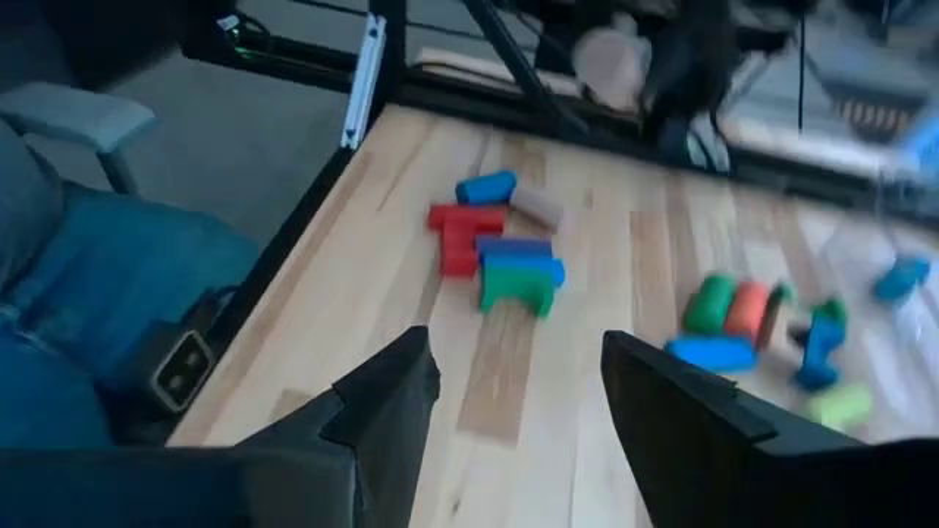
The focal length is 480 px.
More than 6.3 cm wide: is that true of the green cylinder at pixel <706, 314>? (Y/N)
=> N
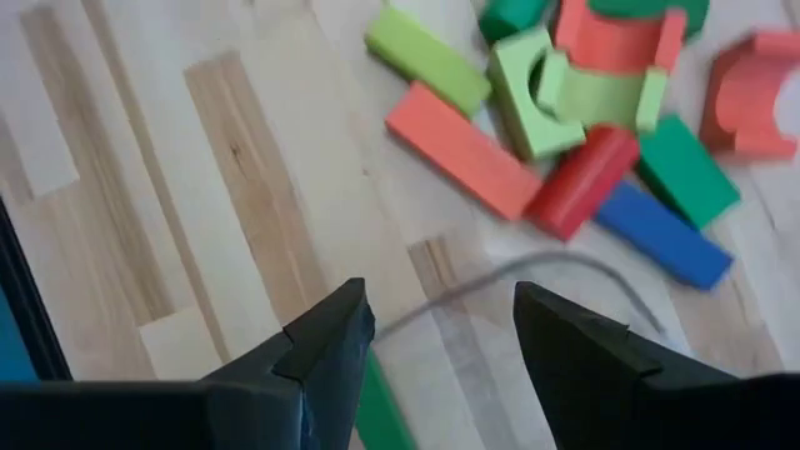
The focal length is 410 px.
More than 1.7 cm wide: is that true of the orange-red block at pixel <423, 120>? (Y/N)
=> Y
